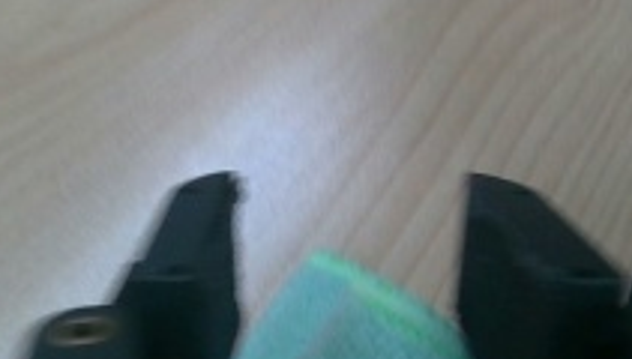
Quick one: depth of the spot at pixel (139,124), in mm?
Around 195 millimetres.
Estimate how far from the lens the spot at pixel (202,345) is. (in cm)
Around 8.2 centimetres.
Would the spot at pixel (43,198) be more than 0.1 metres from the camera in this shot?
Yes
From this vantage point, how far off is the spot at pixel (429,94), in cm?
About 21.9 centimetres.
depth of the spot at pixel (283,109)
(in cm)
The depth is 20.6 centimetres.
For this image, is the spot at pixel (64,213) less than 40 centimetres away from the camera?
Yes
